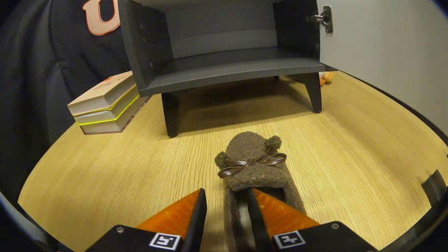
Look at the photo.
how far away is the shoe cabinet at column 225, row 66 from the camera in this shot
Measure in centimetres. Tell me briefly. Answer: I'd estimate 29.2 centimeters.
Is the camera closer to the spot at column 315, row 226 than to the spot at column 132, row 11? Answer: Yes
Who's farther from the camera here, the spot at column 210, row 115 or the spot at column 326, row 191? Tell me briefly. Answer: The spot at column 210, row 115 is farther.
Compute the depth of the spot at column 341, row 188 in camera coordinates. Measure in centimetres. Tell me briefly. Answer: 17.8 centimeters.
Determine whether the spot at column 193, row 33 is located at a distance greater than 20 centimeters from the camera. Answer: Yes
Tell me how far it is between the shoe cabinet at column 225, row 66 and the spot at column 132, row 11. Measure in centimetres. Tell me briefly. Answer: Just about 20.1 centimeters.
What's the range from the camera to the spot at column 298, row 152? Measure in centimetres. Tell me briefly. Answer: The spot at column 298, row 152 sits about 24.8 centimeters away.
